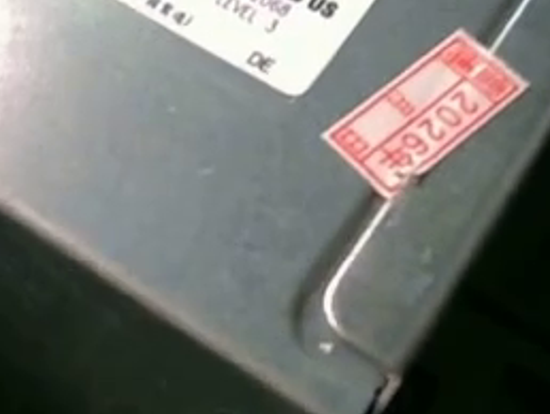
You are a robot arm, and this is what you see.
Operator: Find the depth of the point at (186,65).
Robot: About 2.5in from the camera.
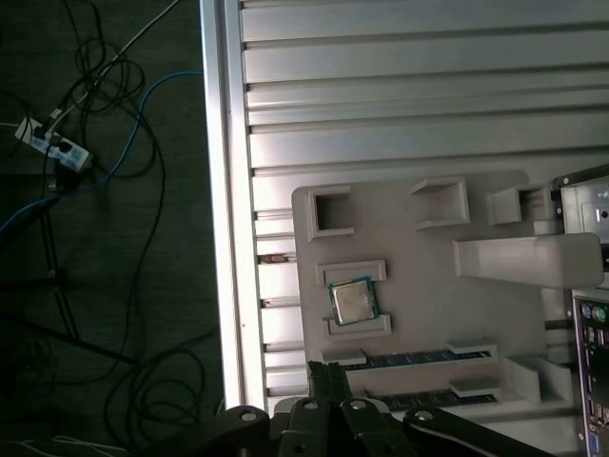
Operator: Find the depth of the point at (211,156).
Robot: About 13.6in from the camera.
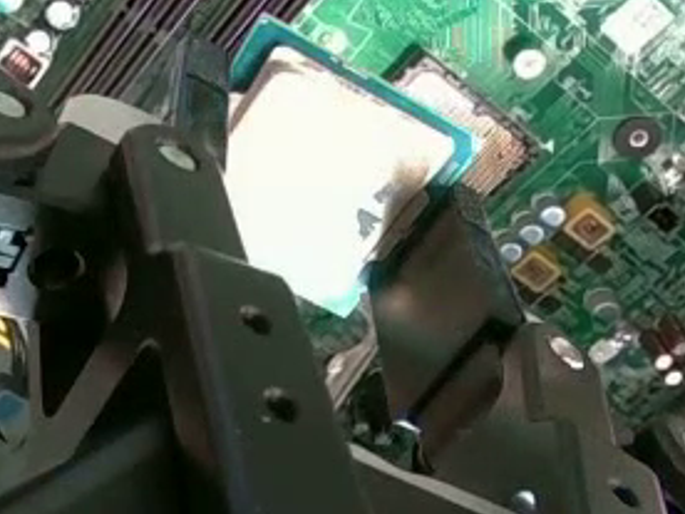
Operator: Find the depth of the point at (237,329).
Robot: About 3.4in from the camera.
